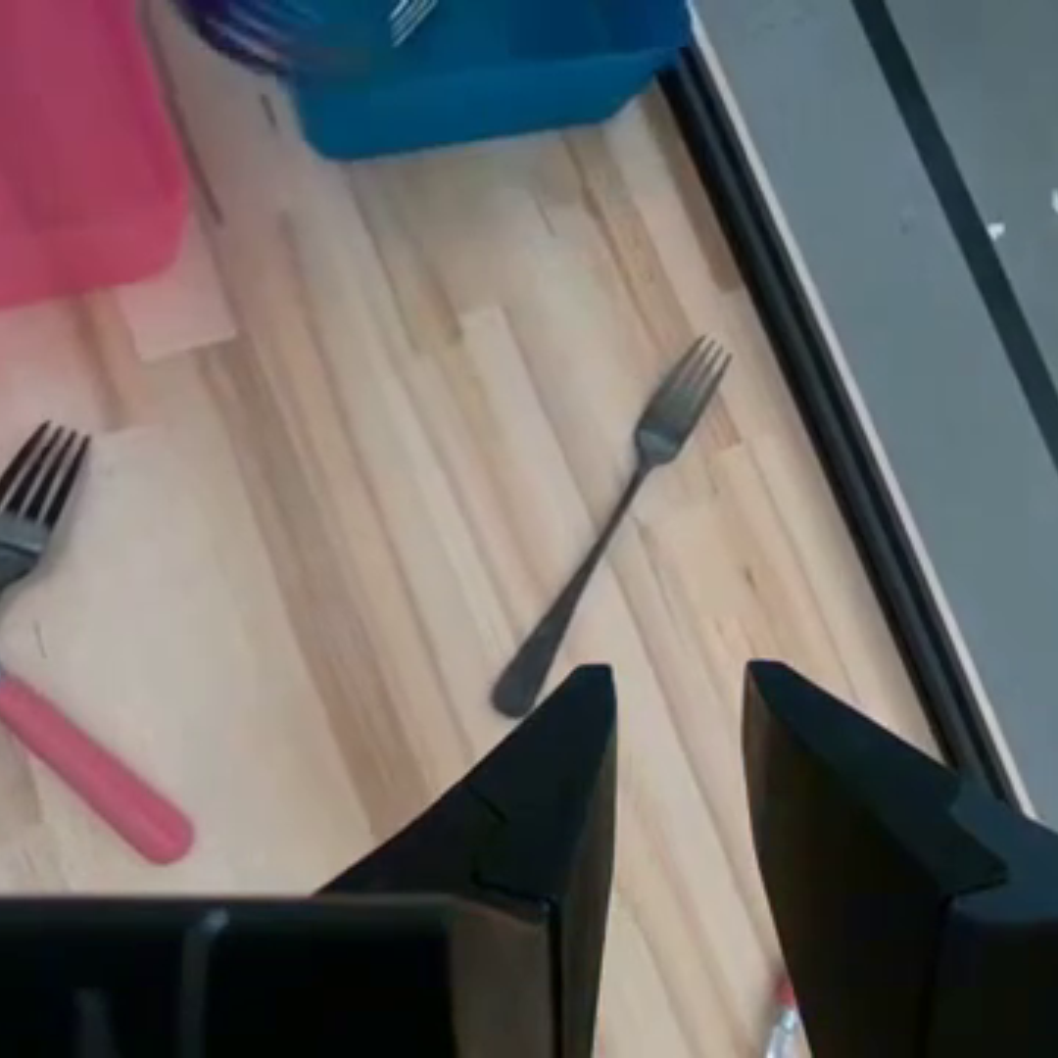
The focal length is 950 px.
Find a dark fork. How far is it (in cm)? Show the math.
Pixel: (606, 536)
Edge pixels: (499, 709), (715, 342)
Apparent size = √((715 - 499)² + (709 - 342)²) = 426 px
True size ≈ 21.6 cm
Distance from the camera = focal length × true size / apparent size = 950 × 21.6 / 426 = 48.2 cm
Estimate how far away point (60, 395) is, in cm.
39.1
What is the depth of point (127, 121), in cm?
41.7
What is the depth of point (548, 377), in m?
0.46
